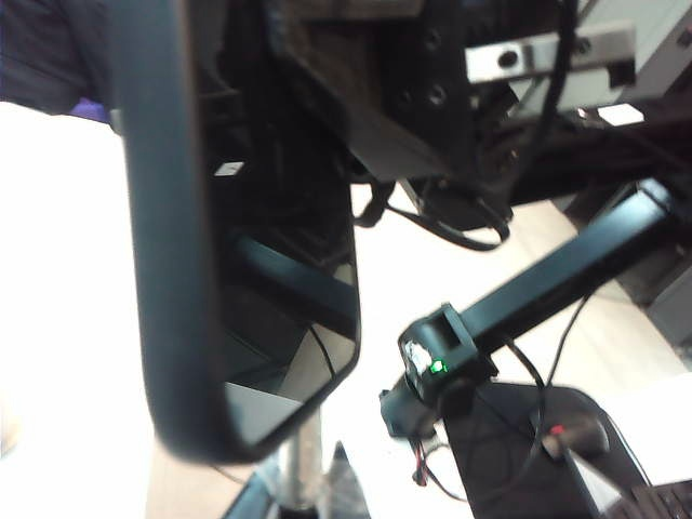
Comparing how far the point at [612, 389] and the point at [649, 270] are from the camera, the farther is the point at [649, 270].
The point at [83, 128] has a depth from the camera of 68.2 cm.
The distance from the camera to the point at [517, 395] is 65.3 cm.
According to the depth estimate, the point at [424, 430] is 51.1 cm from the camera.
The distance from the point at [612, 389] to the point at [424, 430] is 222.9 cm.
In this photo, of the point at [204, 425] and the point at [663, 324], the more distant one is the point at [663, 324].
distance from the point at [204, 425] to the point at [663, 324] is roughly 372.7 cm
